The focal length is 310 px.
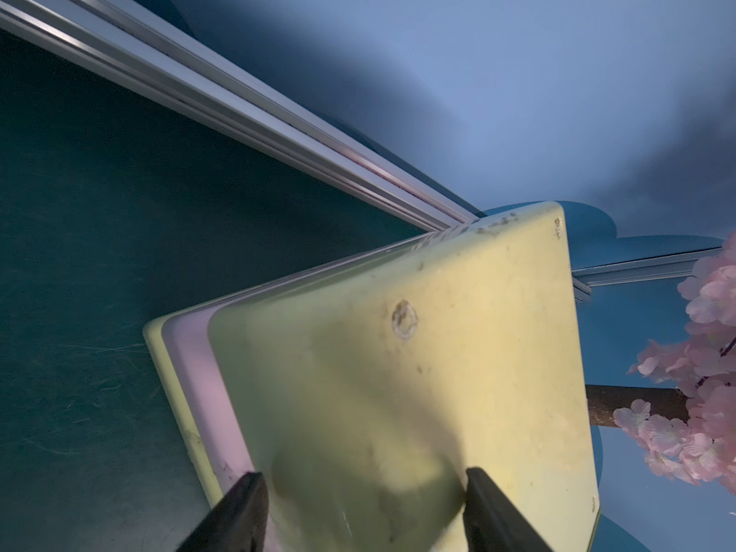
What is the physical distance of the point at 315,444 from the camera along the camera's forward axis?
73 millimetres

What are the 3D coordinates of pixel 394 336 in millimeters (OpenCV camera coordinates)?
(7, 15, 82)

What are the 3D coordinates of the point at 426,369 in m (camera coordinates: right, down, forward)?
(0.017, 0.026, 0.089)

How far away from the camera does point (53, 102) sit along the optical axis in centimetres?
21.3

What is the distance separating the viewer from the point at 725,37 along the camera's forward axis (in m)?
0.22

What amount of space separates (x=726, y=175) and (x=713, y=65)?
19.4cm

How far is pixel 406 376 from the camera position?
0.08m

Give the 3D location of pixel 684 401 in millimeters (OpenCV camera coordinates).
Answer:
(355, 131, 342)

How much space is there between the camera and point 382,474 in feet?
0.25

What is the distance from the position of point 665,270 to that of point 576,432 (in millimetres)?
646

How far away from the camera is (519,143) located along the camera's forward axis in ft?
1.07

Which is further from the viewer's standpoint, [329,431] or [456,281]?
[456,281]

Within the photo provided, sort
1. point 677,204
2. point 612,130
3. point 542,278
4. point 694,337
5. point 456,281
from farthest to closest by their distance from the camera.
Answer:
point 677,204, point 694,337, point 612,130, point 542,278, point 456,281

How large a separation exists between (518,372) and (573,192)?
1.234 ft

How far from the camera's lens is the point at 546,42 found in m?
0.23

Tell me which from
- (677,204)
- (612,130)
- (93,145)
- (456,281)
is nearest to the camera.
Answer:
(456,281)

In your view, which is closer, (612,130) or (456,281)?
(456,281)

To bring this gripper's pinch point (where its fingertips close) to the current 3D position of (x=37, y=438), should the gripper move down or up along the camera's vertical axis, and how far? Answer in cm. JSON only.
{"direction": "down", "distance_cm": 4.1}

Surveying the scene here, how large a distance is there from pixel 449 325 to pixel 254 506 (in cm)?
7.2

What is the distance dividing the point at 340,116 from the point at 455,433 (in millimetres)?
285

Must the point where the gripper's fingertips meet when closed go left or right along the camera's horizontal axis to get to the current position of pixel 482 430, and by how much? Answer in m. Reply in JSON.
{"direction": "right", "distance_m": 0.039}

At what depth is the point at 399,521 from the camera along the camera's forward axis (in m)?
0.08

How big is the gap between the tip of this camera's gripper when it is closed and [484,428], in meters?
0.04

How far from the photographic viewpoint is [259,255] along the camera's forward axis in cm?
29.4

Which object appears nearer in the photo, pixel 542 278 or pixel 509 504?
pixel 509 504

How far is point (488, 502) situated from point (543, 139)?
34.0 centimetres

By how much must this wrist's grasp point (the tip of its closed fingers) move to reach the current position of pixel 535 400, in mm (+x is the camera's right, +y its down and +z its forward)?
(72, -4, 37)
